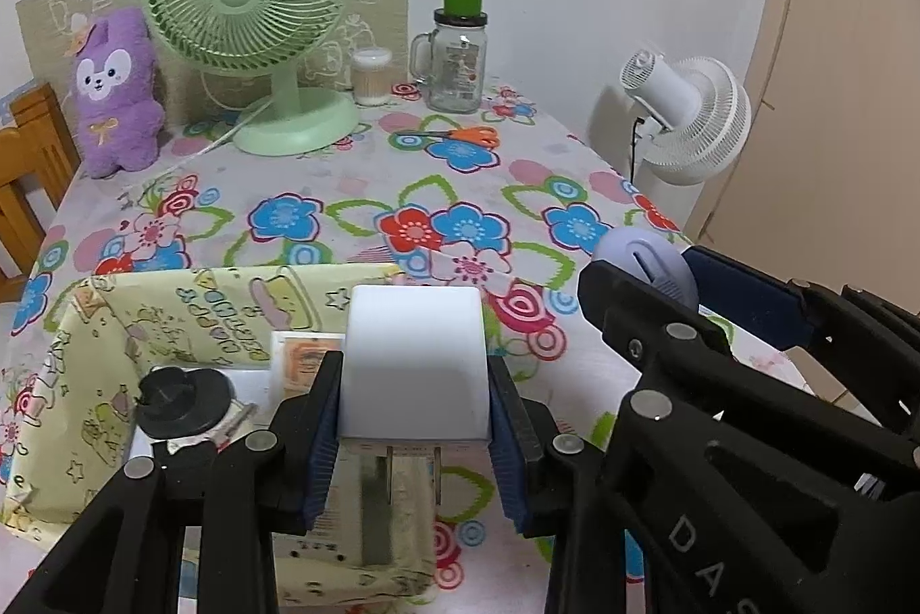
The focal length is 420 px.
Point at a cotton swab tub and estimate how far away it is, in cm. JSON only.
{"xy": [371, 78], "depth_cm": 54.1}
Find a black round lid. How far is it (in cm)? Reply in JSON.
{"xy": [182, 402], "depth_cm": 21.8}
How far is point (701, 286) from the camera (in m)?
0.115
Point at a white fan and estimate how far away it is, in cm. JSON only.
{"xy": [689, 115], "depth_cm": 62.7}
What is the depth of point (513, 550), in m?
0.185
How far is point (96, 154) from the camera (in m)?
0.419
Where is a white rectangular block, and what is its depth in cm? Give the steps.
Pixel: (415, 362)
Edge pixels: (344, 365), (487, 367)
Size in pixels = sqrt((487 - 344)**2 + (367 - 365)**2) = 143 px
Actual size ~ 3.7 cm
Distance = focal length * actual size / size in pixels = 420 * 3.7 / 143 = 10.9 cm
